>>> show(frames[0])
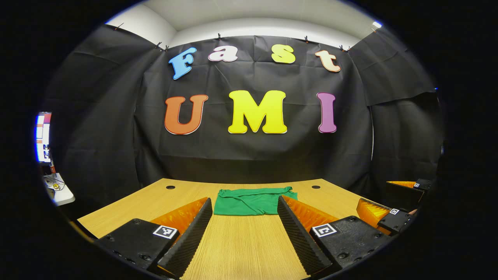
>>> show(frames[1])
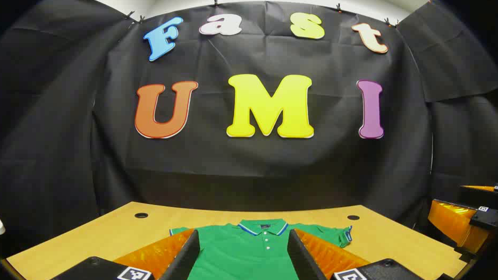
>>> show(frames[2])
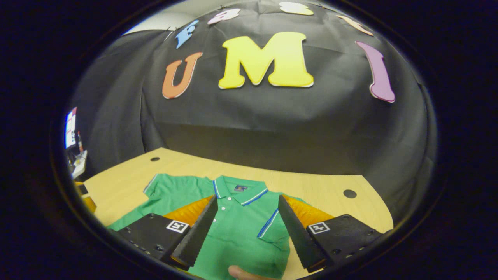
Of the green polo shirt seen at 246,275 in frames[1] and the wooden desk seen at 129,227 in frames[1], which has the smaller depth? the green polo shirt
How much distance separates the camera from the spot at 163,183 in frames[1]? 61.9 centimetres
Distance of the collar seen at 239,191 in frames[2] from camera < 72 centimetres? yes
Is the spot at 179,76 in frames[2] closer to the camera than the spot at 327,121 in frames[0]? yes
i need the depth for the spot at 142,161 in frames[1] 62.6 centimetres
